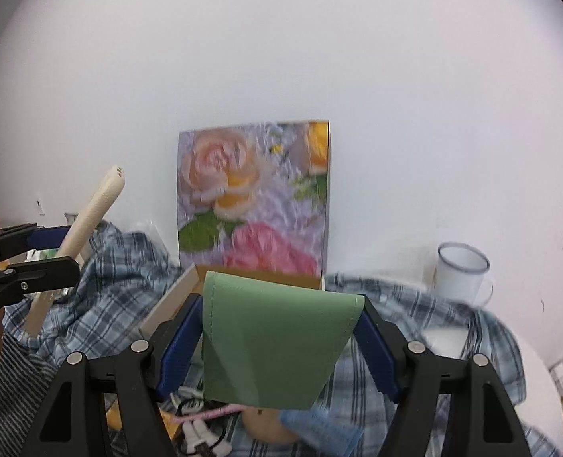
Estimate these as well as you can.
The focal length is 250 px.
Q: Is the spot at (124, 260) more in the foreground than the spot at (300, 44)? Return a boolean.
A: False
Q: The spot at (82, 158) from the spot at (476, 228), distance, in cm? Roughly is fine.
A: 103 cm
Q: Guess how far the spot at (87, 252) is from the lens. I need it in cm. Roughly is fine.
A: 42 cm
Q: Find the distance between the spot at (82, 158) and the camera. I need it in cm. Roughly is fine.
A: 53 cm
Q: Depth of the spot at (259, 191) from the viewer, in cm? Roughly is fine.
A: 42 cm
